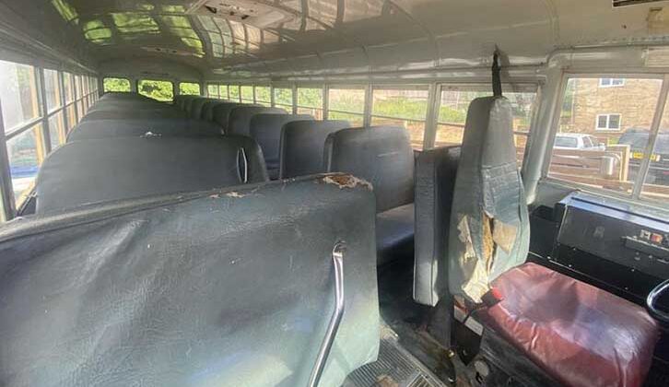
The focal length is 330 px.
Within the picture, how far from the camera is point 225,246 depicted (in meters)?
0.52

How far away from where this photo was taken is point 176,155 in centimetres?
155

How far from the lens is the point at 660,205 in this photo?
187 centimetres

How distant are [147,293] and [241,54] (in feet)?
22.1

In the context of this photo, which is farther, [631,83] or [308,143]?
[308,143]

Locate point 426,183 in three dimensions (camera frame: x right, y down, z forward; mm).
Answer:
(399, -42, 1444)

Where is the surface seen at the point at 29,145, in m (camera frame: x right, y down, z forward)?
(-2.40, -0.38, 2.62)

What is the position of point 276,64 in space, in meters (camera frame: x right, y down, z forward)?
(-1.04, -2.34, 6.00)

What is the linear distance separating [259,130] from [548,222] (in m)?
2.78

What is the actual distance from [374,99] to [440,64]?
3.40ft

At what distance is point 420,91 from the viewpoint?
129 inches

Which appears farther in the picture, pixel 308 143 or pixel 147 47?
pixel 147 47

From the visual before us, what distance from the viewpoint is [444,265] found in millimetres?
1514

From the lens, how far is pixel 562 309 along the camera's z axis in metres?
1.34

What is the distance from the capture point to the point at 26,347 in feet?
1.24

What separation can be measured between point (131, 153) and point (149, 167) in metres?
0.09

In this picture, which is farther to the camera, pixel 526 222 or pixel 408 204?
pixel 408 204

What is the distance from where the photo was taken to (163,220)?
0.47 metres

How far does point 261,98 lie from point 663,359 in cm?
731

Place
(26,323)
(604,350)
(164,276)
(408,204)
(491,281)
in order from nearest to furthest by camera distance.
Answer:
(26,323) < (164,276) < (604,350) < (491,281) < (408,204)

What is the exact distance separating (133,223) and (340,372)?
0.54 meters

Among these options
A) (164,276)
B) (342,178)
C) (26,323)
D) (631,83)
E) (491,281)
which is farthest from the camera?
(631,83)

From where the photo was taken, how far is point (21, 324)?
1.22ft
